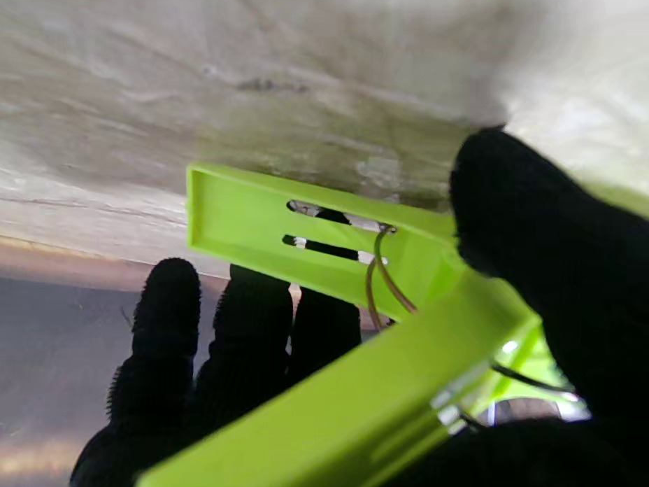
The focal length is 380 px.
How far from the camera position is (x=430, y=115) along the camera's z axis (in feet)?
0.260

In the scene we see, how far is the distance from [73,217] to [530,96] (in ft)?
0.794

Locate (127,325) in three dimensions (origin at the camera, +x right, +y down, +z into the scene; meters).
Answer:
(-0.219, 0.091, 0.406)

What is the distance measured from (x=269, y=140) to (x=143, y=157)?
0.047m

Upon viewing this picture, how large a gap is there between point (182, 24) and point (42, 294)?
414 millimetres

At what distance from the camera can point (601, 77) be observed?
0.065m

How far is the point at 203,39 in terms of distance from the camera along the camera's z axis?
0.208ft

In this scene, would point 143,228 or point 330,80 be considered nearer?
point 330,80

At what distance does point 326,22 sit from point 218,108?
0.036 m

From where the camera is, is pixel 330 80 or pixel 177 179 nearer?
pixel 330 80

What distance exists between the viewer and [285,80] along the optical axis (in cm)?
7.2

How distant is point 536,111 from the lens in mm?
75

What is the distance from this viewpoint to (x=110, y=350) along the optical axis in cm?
38.9

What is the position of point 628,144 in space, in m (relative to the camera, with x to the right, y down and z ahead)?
(0.062, -0.020, 0.083)

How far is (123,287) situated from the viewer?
416mm

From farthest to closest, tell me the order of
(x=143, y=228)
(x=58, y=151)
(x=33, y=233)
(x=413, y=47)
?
(x=33, y=233), (x=143, y=228), (x=58, y=151), (x=413, y=47)

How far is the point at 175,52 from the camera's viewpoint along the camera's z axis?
0.067m

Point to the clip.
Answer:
[366, 381]
